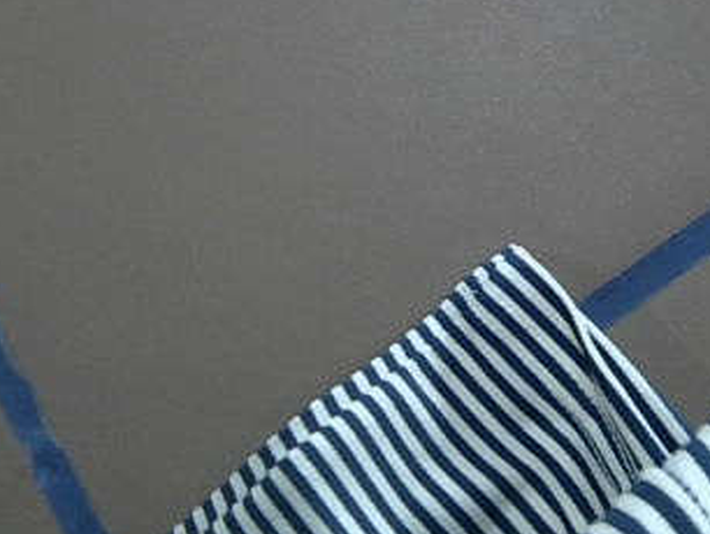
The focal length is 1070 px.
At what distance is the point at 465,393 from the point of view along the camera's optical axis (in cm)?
26.4

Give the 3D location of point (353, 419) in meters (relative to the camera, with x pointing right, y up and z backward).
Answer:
(0.000, -0.037, -0.268)

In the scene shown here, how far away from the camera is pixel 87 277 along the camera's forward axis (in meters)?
0.314

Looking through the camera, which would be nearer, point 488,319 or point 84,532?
point 488,319

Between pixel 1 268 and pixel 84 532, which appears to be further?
pixel 1 268

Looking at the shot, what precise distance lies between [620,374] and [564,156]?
64 mm

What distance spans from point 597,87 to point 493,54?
0.105 feet

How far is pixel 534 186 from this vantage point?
0.940 feet

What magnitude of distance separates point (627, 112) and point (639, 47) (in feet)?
0.068

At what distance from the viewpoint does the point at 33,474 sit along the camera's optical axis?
0.981ft

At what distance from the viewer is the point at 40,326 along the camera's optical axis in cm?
31.3

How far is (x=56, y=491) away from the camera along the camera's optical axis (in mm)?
295

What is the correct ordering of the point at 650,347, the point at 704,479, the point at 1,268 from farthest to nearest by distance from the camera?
the point at 1,268 → the point at 650,347 → the point at 704,479

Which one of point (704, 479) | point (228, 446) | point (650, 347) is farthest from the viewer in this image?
point (228, 446)

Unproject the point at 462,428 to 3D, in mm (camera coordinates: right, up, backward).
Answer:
(26, -39, -262)

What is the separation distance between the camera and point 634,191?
0.914 ft

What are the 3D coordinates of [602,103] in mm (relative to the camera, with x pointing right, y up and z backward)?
(68, 45, -289)

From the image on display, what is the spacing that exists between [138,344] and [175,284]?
1.9 cm

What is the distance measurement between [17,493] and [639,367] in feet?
0.546

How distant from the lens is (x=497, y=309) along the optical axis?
0.875 feet

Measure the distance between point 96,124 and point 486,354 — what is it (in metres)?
0.143

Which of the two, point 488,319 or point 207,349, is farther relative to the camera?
point 207,349

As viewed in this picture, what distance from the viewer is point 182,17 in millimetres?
335
